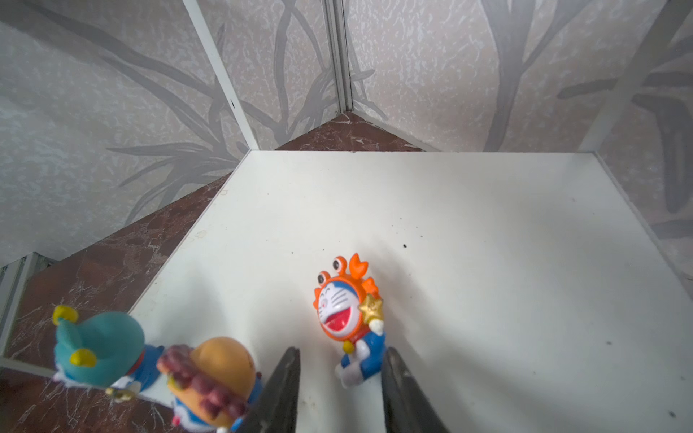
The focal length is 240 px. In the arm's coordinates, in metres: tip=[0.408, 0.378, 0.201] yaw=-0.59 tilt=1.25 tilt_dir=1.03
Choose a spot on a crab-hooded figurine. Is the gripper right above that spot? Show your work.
Crab-hooded figurine: pixel (347, 311)
Spot straight below the gripper: (340, 370)
Offset right in the picture ≈ 0.006 m
Offset up in the picture ≈ 0.014 m
Picture right, in the arm's axes = (cos(yaw), sin(yaw)) = (cos(-0.59), sin(-0.59)) = (0.831, -0.556)
Picture up, in the arm's axes = (-sin(yaw), cos(yaw)) = (0.556, 0.831)
Move = offset right × picture right + offset up × picture up = 0.006 × (0.831, -0.556) + 0.014 × (0.556, 0.831) = (0.013, 0.008) m
Goal = tip + move = (0.408, 0.378) + (0.013, 0.008) = (0.421, 0.386) m
Distance to move = √(0.013² + 0.008²) = 0.015 m
Lined up (within 0.02 m)? 0.015 < 0.02, so yes
